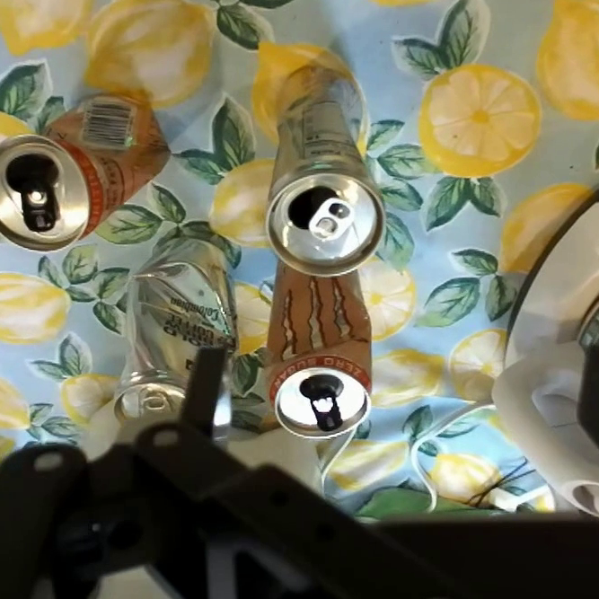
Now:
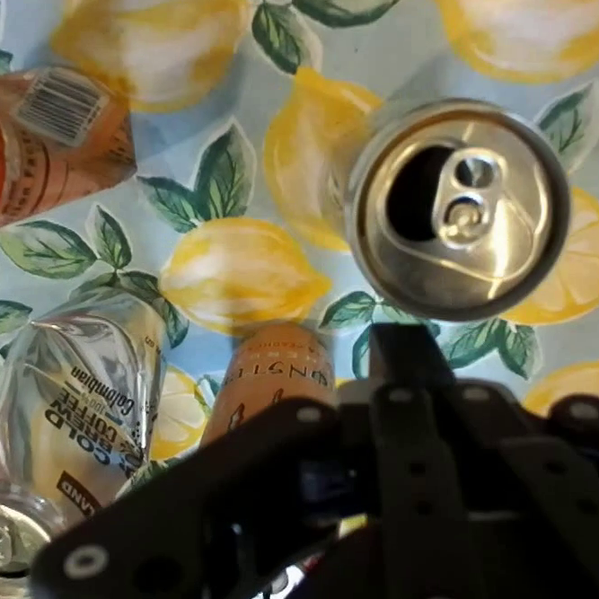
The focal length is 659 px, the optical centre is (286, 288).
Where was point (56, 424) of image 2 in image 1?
[172, 334]
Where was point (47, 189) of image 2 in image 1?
[125, 186]
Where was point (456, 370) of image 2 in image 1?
[444, 225]
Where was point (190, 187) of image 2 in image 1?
[211, 150]
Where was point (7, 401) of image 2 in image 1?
[138, 330]
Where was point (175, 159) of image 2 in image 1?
[194, 134]
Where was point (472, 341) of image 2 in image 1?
[449, 200]
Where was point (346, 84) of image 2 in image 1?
[296, 44]
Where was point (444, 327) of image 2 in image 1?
[423, 194]
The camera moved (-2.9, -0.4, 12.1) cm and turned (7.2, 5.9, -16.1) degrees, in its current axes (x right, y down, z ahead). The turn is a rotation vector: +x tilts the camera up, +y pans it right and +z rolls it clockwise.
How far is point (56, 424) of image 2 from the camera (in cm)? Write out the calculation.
Match in image 1: (172, 334)
Lens distortion: small
Without the rotation = (172, 334) rotated by (-7.2, -5.9, 16.1) degrees = (79, 375)
Disparity in y = 375 - 424 = -49 px
Pixels from centre = 375 - 288 = 87 px
Depth = (focal length * move down - pixels from centre * move ahead) / disparity = (659 * (-0.4) - 87 * 12.1) / (-49) = (-263.6 - 1052.7) / (-49) = -1316.3 / (-49) = 26.9 cm
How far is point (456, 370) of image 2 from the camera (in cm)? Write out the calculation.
Match in image 1: (444, 225)
Lens distortion: small
Without the rotation = (444, 225) rotated by (-7.2, -5.9, 16.1) degrees = (374, 343)
Disparity in x = 374 - 456 = -82 px
Pixels from centre = 374 - 286 = 88 px
Depth = (focal length * move right - pixels from centre * move ahead) / disparity = (659 * (-2.9) - 88 * 12.1) / (-82) = (-1911.1 - 1064.8) / (-82) = -2975.9 / (-82) = 36.3 cm
